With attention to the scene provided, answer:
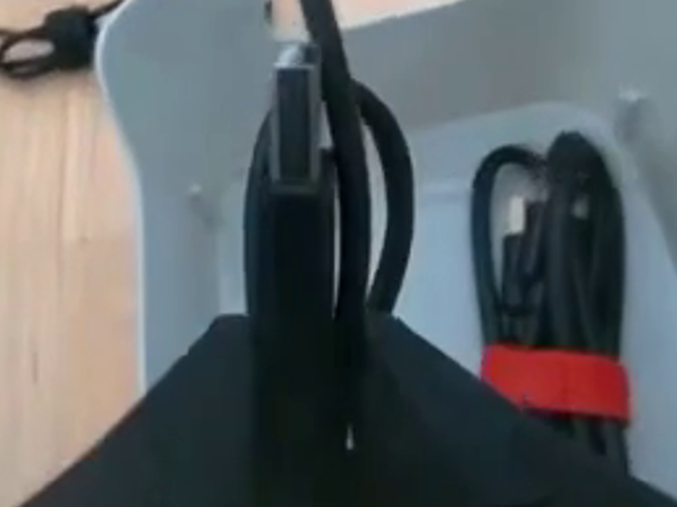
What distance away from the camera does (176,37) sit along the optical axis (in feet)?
0.699

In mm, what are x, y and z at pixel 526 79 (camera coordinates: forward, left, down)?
(248, -53, -50)

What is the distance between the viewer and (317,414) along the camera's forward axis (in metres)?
0.099

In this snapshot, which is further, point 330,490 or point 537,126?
point 537,126

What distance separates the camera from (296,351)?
0.096 meters

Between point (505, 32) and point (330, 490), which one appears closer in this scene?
point (330, 490)

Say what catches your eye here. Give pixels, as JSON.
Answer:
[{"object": "red tie", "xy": [555, 382]}, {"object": "black USB cable", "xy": [294, 121]}]

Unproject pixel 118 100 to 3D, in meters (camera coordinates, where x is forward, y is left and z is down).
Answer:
(0.204, 0.055, -0.038)

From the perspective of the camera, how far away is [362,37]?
230mm

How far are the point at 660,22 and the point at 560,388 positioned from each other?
0.295 feet

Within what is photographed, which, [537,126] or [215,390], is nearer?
[215,390]

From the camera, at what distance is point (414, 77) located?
24.4cm

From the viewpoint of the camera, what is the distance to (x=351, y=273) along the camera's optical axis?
4.02 inches

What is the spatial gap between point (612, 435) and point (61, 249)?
6.89 inches

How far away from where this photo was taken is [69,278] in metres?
0.269

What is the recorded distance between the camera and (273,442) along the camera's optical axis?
9.8cm

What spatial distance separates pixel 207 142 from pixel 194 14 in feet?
0.136

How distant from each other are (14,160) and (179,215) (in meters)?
0.102
